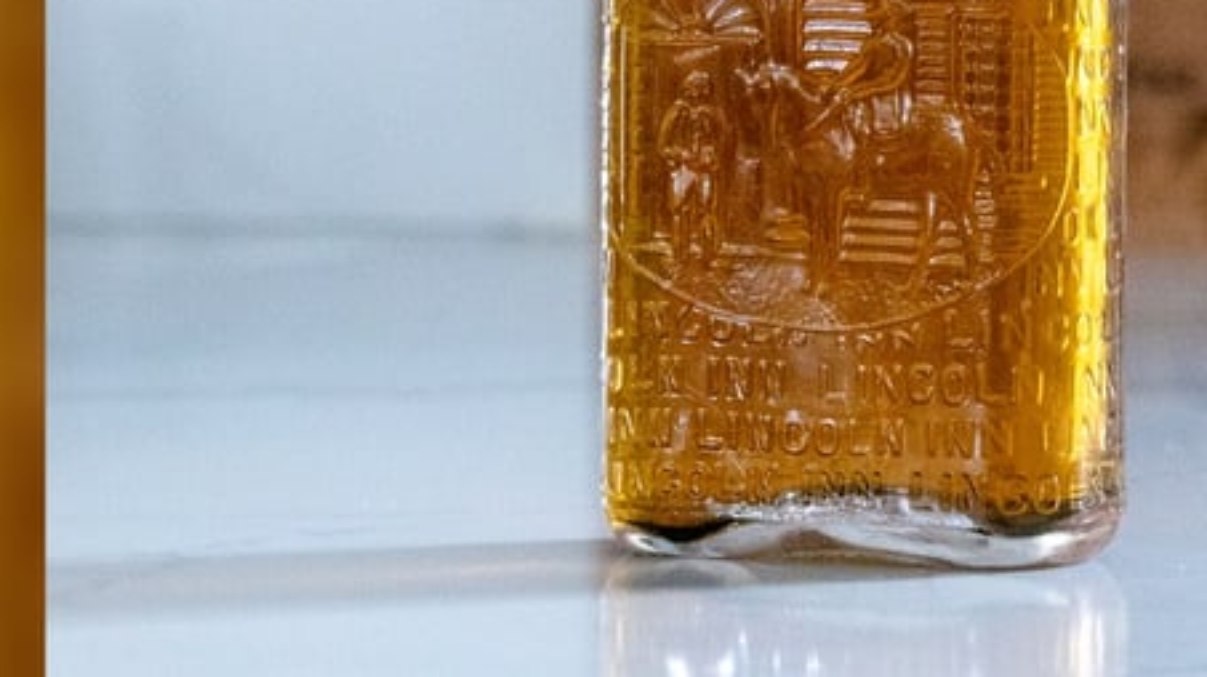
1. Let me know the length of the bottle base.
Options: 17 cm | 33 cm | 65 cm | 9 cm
9 cm
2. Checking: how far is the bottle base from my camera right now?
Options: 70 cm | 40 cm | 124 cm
70 cm
